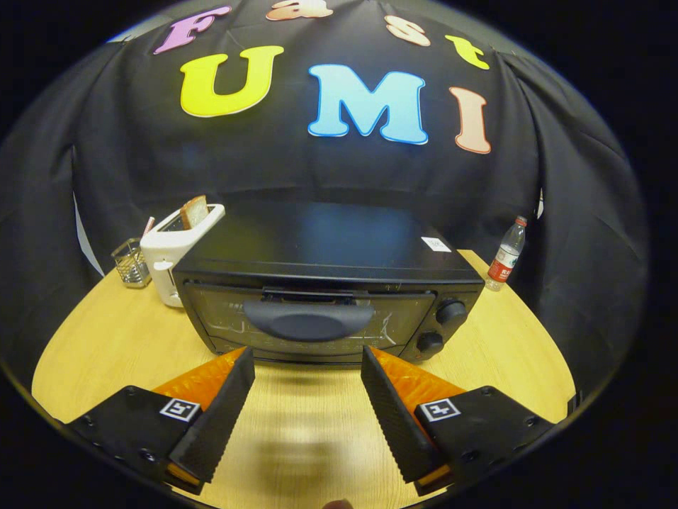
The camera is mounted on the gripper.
Who's closer to the camera, the tabletop near [123, 339] or the spot at [494, 193]?
(A) the tabletop near [123, 339]
(B) the spot at [494, 193]
(A)
